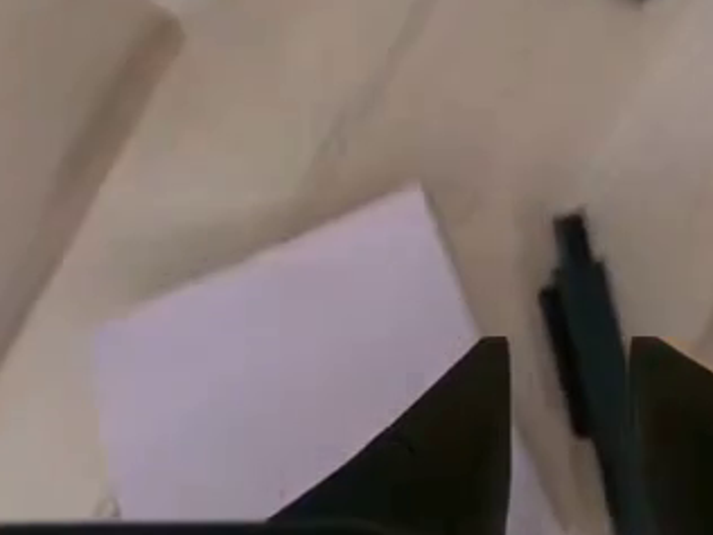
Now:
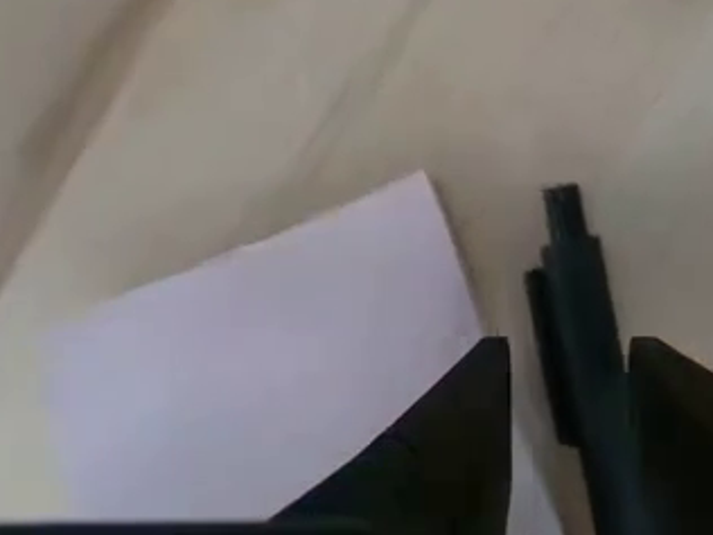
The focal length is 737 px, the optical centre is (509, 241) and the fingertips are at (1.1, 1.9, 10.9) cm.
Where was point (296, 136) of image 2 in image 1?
[302, 156]
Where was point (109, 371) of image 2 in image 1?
[144, 367]
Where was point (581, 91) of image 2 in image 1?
[551, 113]
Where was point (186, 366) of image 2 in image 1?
[213, 363]
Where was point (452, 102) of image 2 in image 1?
[438, 124]
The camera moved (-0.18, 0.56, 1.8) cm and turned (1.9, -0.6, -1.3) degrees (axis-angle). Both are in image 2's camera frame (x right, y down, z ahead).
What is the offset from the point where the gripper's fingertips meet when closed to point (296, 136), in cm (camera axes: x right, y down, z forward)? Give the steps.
Match in image 1: (302, 156)
Lens distortion: small
Corrected for the turn = (302, 156) rotated by (-1.9, 0.6, 1.3) degrees = (313, 176)
Shift in y = 176 - 136 = 40 px
Pixels from centre = 176 - 241 = -65 px
Depth = (focal length · move down - pixels from centre · move ahead) / shift = (737 · 0.56 - (-65) · 1.8) / 40 = (412.72 - (-117)) / 40 = 529.72 / 40 = 13.2 cm
Right of the camera = (x - centre x) · depth / focal length = (296 - 509) · 13.2 / 737 = -3.8 cm
Down from the camera = (y - centre y) · depth / focal length = (136 - 241) · 13.2 / 737 = -1.9 cm
From the fingertips = (right, down, depth) - fingertips = (-3.8, -1.9, 13.2) - (1.1, 1.9, 10.9) = (-4.9, -3.8, 2.3) cm
Between the fingers? no
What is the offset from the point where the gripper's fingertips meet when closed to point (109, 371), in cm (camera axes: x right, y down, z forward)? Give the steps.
Match in image 1: (144, 367)
Lens distortion: small
Corrected for the turn = (144, 367) rotated by (-1.9, 0.6, 1.3) degrees = (148, 383)
Shift in x = 148 - 109 = 39 px
Pixels from centre = 148 - 509 = -361 px
Depth = (focal length · move right - pixels from centre · move ahead) / shift = (737 · (-0.18) - (-361) · 1.8) / 39 = (-132.66 - (-649.8)) / 39 = 517.14 / 39 = 13.3 cm
Right of the camera = (x - centre x) · depth / focal length = (109 - 509) · 13.3 / 737 = -7.2 cm
Down from the camera = (y - centre y) · depth / focal length = (371 - 241) · 13.3 / 737 = 2.3 cm
From the fingertips = (right, down, depth) - fingertips = (-7.2, 2.3, 13.3) - (1.1, 1.9, 10.9) = (-8.3, 0.4, 2.4) cm
Between the fingers? no
